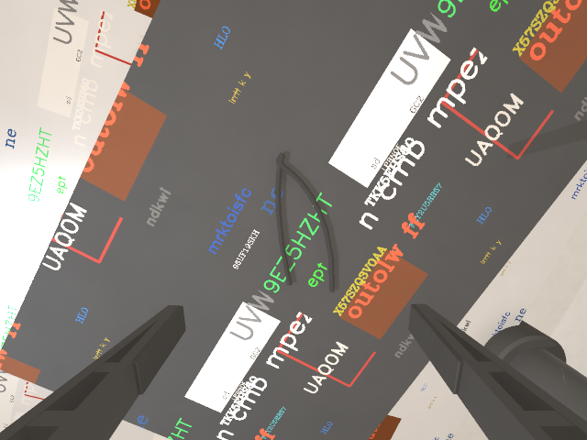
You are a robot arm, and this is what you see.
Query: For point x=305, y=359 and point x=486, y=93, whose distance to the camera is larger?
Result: Point x=305, y=359
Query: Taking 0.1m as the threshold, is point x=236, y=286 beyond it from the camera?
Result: Yes
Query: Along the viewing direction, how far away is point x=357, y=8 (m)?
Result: Approx. 0.217m
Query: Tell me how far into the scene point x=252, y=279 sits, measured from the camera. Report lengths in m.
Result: Approx. 0.262m
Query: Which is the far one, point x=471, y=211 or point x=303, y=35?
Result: Point x=471, y=211
